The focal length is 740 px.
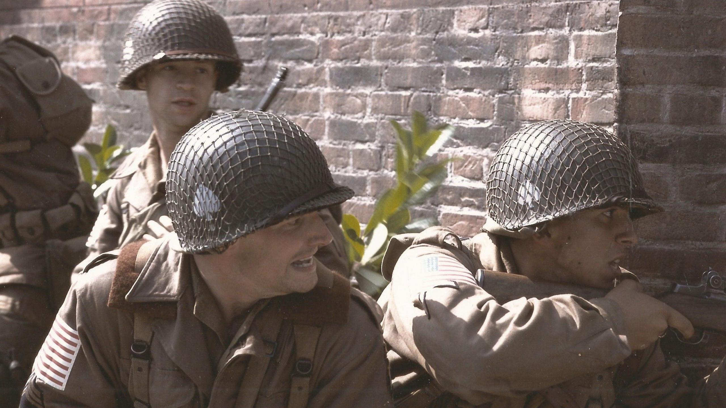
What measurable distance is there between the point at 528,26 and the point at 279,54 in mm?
1571

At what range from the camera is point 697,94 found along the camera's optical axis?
9.60ft

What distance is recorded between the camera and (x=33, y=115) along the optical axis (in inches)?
159

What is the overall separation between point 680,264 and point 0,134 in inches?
133

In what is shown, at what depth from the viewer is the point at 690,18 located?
9.53 feet

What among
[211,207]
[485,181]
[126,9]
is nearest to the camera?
[211,207]

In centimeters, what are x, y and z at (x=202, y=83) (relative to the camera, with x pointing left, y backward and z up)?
(82, -380, 61)

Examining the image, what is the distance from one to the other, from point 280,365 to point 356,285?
1.20 meters

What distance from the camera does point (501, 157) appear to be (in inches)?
105

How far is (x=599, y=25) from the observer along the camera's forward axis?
3227 mm

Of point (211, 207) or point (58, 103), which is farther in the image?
point (58, 103)

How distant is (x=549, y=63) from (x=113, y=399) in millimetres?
2312

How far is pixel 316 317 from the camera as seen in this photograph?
2.41 m

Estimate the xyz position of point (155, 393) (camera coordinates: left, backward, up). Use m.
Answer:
(0.66, -2.36, -0.60)

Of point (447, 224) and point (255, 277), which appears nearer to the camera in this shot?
point (255, 277)

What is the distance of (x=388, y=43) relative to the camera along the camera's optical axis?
396cm

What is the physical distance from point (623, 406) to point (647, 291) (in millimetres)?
571

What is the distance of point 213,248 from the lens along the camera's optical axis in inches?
91.1

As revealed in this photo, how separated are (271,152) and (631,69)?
60.4 inches

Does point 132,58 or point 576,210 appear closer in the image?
point 576,210

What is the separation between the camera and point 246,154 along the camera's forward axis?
90.4 inches

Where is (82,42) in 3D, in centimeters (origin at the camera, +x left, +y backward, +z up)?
(206, -546, 119)

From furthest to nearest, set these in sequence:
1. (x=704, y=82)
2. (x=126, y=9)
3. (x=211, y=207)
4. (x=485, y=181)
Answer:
1. (x=126, y=9)
2. (x=485, y=181)
3. (x=704, y=82)
4. (x=211, y=207)
